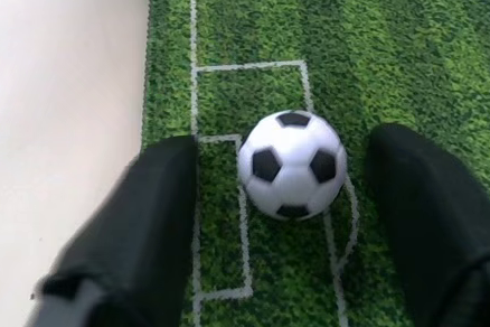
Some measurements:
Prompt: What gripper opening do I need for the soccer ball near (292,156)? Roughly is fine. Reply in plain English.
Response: The physical width of the soccer ball near (292,156) comes out to 2cm.

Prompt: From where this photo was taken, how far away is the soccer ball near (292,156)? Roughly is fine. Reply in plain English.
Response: Relative to the camera, the soccer ball near (292,156) sits at a depth of 8cm.

